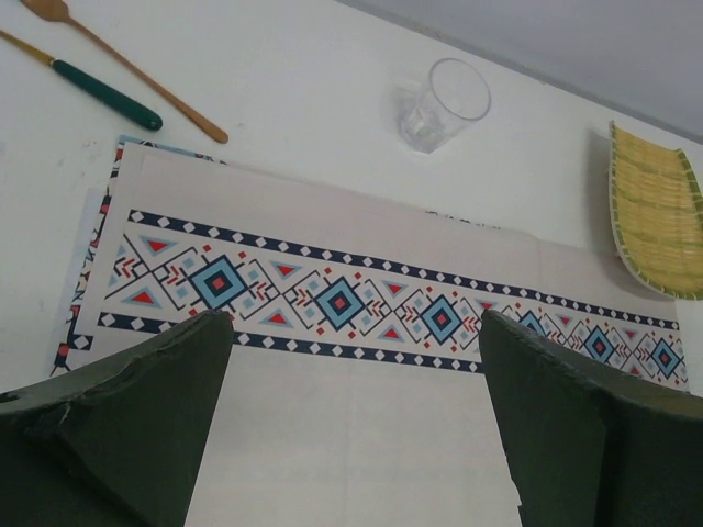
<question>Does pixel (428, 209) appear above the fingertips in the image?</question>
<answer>yes</answer>
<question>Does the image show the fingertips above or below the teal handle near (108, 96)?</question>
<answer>below</answer>
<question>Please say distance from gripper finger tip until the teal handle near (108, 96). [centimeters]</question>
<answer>29.7</answer>
